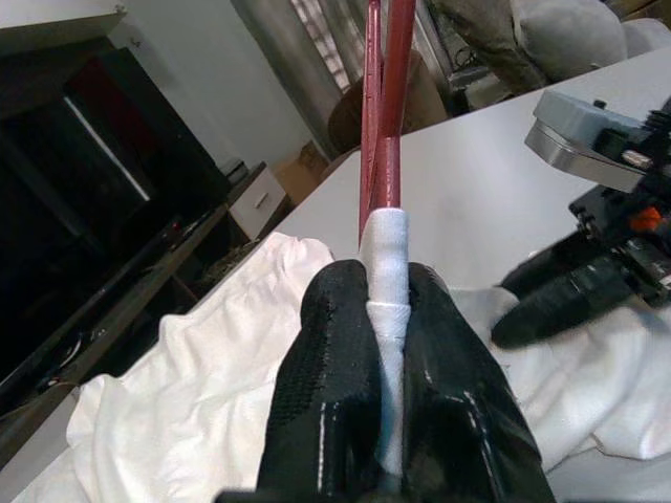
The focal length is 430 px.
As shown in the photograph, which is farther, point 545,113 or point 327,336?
point 545,113

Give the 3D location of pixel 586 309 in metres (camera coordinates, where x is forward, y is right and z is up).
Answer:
(0.202, 0.119, -0.028)

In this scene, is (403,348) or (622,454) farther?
(622,454)

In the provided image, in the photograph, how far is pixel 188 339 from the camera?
583 millimetres

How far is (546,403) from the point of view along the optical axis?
0.763 feet

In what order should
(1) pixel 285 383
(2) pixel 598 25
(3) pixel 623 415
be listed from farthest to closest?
(2) pixel 598 25 > (3) pixel 623 415 > (1) pixel 285 383

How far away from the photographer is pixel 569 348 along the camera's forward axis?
0.250m

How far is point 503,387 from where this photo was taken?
61 mm

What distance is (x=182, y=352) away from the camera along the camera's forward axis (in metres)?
0.556

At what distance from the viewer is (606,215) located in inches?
7.91

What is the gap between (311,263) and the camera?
1.749ft

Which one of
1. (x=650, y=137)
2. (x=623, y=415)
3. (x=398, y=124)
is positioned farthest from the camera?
(x=623, y=415)

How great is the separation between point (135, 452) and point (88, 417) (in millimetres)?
191

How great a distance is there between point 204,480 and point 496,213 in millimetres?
347

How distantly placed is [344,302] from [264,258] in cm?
62.0

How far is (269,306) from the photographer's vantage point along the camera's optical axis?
519 millimetres

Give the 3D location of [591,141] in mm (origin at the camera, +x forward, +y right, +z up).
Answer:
(168, 102, 44)

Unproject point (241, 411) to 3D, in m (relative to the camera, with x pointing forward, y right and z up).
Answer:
(0.345, -0.078, -0.130)

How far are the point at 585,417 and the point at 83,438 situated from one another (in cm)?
52.1

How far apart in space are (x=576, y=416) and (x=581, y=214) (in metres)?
0.106

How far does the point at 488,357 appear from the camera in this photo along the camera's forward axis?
64 millimetres

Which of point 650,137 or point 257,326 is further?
point 257,326

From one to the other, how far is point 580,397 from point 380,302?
0.207 metres
